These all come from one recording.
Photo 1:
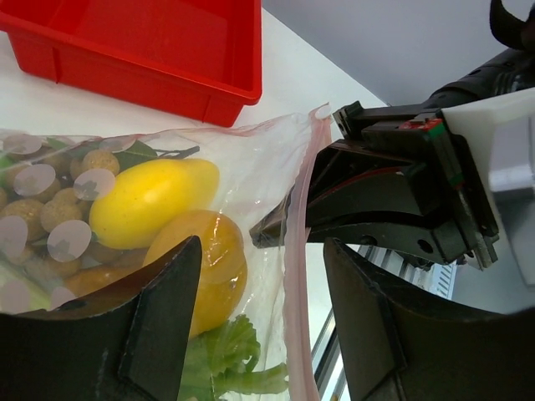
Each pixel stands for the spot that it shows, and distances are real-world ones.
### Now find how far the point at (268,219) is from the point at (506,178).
135 mm

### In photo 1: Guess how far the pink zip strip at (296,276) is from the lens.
169 mm

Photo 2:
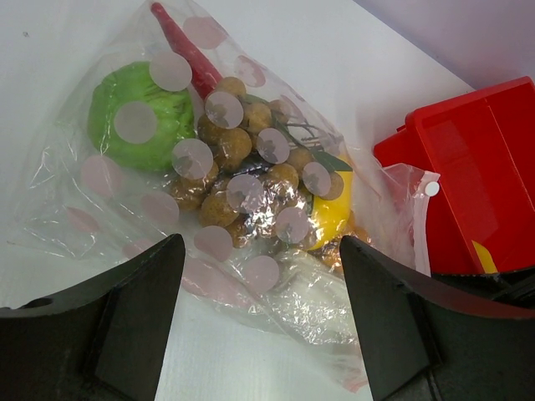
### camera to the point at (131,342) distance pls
91 mm

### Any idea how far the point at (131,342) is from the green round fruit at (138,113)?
151 mm

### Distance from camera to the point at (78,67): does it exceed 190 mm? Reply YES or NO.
YES

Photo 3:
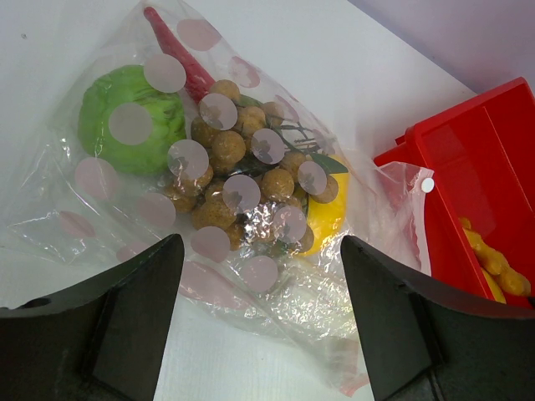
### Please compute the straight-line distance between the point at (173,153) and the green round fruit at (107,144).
41 mm

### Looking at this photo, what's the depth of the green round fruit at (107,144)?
201 mm

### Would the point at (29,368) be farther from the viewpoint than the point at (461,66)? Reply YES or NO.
NO

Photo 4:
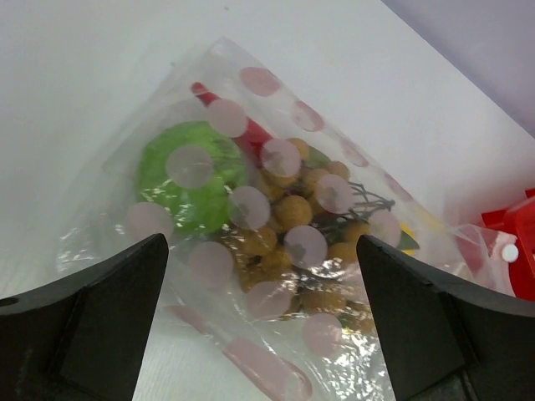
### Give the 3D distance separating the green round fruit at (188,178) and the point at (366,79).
296 mm

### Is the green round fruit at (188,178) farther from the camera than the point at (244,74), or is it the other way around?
The point at (244,74)

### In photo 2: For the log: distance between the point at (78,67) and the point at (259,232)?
197 mm

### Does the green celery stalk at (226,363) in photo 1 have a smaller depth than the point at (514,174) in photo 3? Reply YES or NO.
YES

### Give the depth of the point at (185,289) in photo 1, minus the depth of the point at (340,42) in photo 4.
-271 mm

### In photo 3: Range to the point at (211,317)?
267 mm

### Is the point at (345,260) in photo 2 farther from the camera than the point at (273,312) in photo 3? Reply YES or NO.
NO

